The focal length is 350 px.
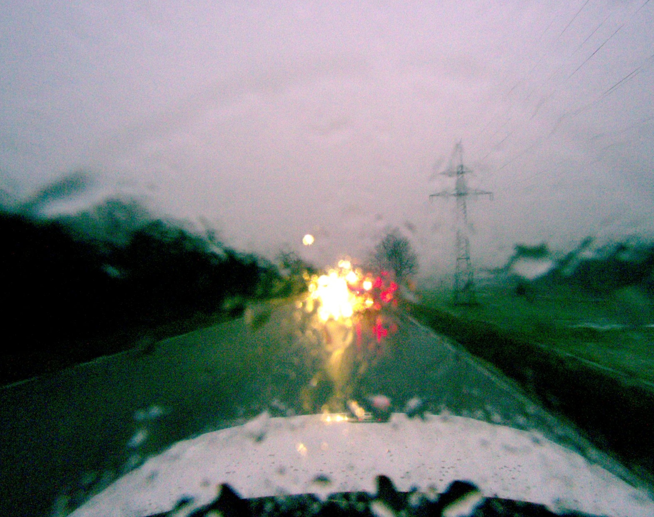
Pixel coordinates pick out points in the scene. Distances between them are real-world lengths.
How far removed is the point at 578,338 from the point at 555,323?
34.2 feet

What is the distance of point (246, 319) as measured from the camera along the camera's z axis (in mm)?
16362

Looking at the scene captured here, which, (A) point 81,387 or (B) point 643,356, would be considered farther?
(B) point 643,356

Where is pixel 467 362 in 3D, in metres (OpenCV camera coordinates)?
(2.83, 2.06, 6.55)

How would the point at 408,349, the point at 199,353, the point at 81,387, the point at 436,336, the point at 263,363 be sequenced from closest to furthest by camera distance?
the point at 81,387 < the point at 263,363 < the point at 408,349 < the point at 199,353 < the point at 436,336

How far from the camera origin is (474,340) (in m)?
8.19

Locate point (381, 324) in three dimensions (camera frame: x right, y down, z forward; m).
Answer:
(3.02, 3.57, 18.31)

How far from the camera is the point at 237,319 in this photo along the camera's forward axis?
51.3ft

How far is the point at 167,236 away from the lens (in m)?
21.8

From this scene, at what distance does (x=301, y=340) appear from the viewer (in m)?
9.43

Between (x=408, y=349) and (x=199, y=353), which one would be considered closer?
(x=408, y=349)

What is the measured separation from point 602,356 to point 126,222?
27403 mm

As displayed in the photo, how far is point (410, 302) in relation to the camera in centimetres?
2345

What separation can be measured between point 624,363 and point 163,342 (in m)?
22.4

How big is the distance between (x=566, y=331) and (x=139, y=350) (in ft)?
109

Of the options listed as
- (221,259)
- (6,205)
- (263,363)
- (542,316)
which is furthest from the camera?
(542,316)

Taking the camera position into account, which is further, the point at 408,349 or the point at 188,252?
the point at 188,252

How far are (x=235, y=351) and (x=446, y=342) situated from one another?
517 cm

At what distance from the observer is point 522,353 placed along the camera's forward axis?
639 cm

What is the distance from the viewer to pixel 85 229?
637 inches

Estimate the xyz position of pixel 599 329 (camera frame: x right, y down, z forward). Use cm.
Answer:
(2572, 654, 2989)

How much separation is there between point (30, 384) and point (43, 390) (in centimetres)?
65

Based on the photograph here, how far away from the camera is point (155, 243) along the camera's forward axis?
62.5 feet
